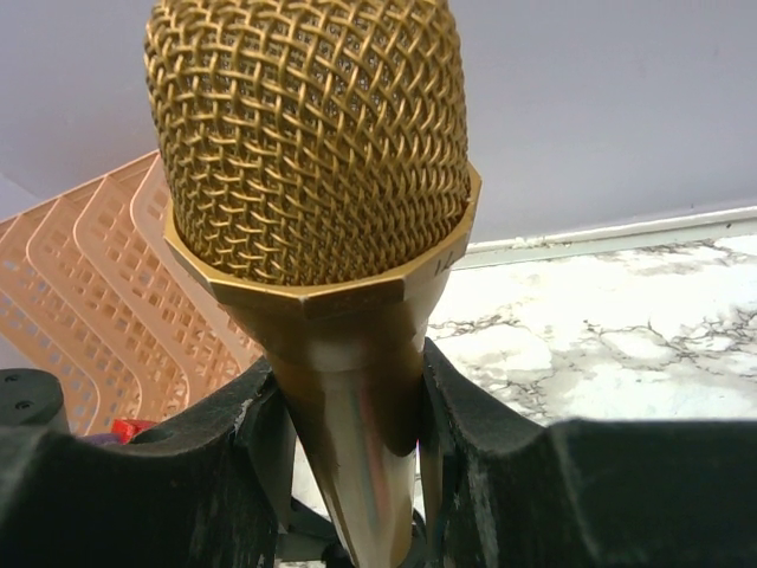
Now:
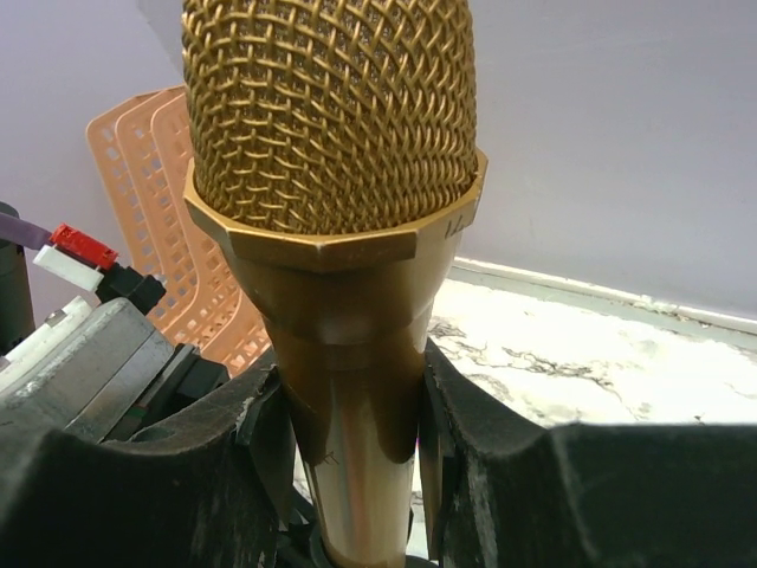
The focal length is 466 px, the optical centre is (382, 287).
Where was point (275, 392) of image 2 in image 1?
on the gripper
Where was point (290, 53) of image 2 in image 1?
moved
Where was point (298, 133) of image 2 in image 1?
moved
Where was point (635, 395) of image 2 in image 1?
[548, 335]
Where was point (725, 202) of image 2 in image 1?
[555, 166]
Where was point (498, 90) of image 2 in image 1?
hidden
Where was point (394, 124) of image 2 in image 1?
moved
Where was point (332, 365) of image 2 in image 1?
moved
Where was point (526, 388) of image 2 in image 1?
[468, 363]
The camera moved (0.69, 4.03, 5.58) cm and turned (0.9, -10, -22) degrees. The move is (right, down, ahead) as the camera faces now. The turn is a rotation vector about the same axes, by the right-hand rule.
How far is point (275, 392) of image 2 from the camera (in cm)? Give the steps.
In image 1: it moves with the camera, so can't triangulate
Depth ≈ 10.1 cm
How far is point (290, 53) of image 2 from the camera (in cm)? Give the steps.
In image 1: it moved, so can't triangulate
Depth ≈ 6.2 cm
